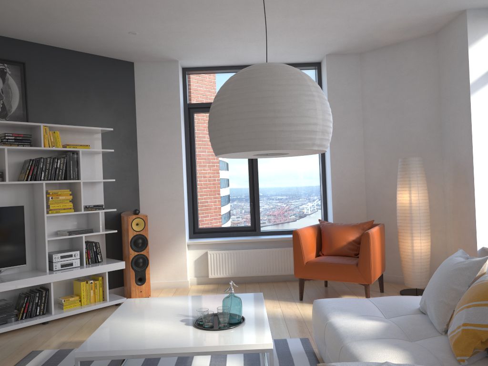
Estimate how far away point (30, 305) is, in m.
4.247
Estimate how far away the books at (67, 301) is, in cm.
459.5
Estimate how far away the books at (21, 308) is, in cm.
424.7
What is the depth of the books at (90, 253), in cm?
483.6
